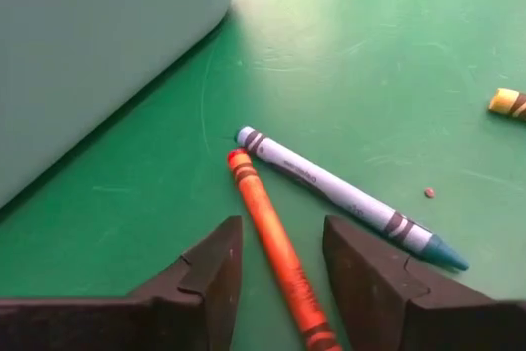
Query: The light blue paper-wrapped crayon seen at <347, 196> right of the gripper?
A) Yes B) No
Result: A
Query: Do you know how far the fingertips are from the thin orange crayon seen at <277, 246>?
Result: 0.4 in.
